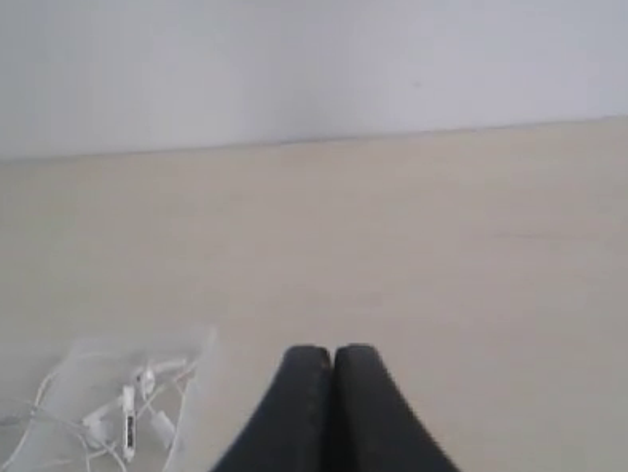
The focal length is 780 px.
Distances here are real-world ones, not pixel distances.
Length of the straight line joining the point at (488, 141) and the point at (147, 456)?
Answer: About 35.3 centimeters.
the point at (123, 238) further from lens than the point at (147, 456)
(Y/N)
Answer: Y.
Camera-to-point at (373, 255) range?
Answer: About 53.9 centimeters.
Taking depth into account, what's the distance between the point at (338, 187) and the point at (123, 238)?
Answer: About 17.4 centimeters.
